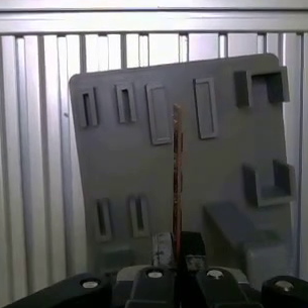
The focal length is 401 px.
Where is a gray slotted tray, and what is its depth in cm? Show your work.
Pixel: (222, 143)
Edges: (81, 185), (294, 167)
Size in pixels = √((294 - 81)² + (185 - 167)²) = 214 px
True size ≈ 20.1 cm
Depth = focal length × true size / size in pixels = 401 × 20.1 / 214 = 37.7 cm
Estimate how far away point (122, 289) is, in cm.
11.7
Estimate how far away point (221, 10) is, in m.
0.390
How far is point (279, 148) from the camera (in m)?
0.398
